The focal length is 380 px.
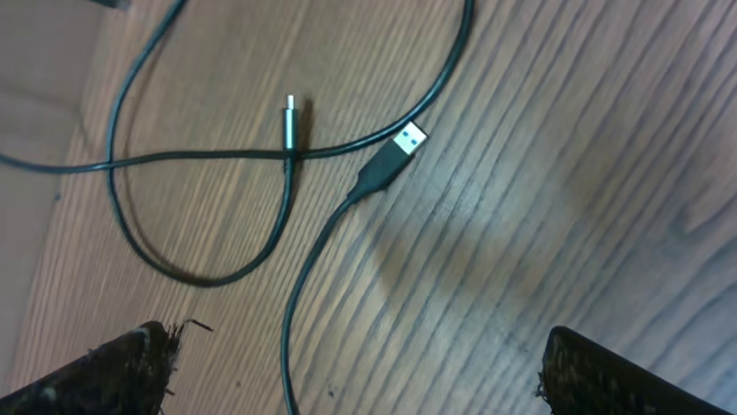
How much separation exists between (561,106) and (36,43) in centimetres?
33.3

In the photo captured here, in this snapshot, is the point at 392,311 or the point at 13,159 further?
the point at 13,159

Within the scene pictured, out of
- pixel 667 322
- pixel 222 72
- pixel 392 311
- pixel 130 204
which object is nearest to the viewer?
pixel 667 322

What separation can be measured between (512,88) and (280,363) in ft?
0.66

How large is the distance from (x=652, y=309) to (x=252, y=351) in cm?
21.3

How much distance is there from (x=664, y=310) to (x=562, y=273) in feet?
0.13

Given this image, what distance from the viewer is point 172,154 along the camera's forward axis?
0.25 m

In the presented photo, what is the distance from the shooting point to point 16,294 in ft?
1.06

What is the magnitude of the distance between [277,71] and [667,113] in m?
0.19

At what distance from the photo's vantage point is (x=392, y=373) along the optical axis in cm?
20.2

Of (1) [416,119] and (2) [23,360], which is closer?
(1) [416,119]

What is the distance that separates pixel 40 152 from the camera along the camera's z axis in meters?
0.29

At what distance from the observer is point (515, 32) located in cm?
17.1

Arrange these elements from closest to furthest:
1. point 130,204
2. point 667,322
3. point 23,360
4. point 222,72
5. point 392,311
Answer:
point 667,322 → point 392,311 → point 222,72 → point 130,204 → point 23,360

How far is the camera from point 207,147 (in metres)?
0.24

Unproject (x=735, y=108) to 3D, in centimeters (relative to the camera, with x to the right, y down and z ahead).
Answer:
(13.9, -3.7, 14.4)

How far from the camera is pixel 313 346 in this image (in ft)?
0.72

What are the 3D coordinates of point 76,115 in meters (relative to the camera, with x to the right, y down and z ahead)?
(-0.232, -0.072, 0.293)

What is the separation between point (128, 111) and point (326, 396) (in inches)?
9.44

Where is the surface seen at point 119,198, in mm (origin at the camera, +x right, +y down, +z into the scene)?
(-186, -7, 278)

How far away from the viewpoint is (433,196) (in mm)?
189

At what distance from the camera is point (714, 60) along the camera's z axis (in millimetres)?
146
